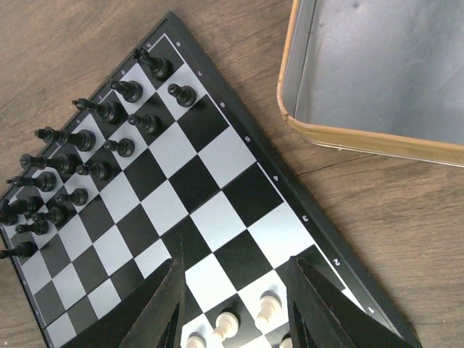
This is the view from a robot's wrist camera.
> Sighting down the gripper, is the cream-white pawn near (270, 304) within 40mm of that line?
no
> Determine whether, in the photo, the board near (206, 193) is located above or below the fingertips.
The board near (206, 193) appears above the fingertips in the photo.
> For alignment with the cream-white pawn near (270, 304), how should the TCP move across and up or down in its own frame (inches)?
Go 0.9in right and 3.1in down.
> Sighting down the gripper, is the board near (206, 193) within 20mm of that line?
no
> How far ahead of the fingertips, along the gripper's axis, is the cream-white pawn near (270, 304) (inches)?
Around 2.2in to go.
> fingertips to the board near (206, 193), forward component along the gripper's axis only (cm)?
Around 10.7cm to go.
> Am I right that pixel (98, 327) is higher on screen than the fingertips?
No.
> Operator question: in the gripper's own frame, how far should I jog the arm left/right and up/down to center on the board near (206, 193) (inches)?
The gripper should go 0.8in left and 1.1in down.
